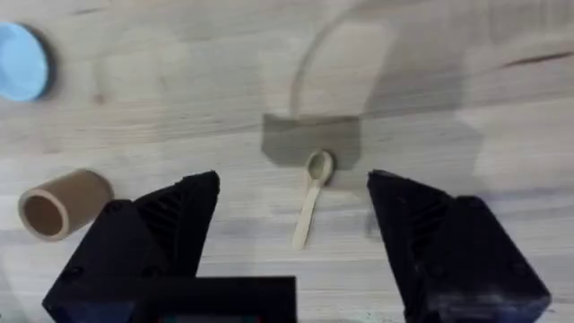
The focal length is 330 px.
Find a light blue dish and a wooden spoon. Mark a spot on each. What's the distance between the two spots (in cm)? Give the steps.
Light blue dish: pixel (18, 61), depth ≈ 34.3 cm
Wooden spoon: pixel (312, 197), depth ≈ 32.6 cm
Offset in the image plane ≈ 33.7 cm
Depth offset = 34.3 - 32.6 = 1.7 cm
Total distance = sqrt(offset in the image plane^2 + depth offset^2) = sqrt(33.7^2 + 1.7^2) = 33.7 cm
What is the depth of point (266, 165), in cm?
32.8
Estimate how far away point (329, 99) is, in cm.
29.9
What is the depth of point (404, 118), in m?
0.292
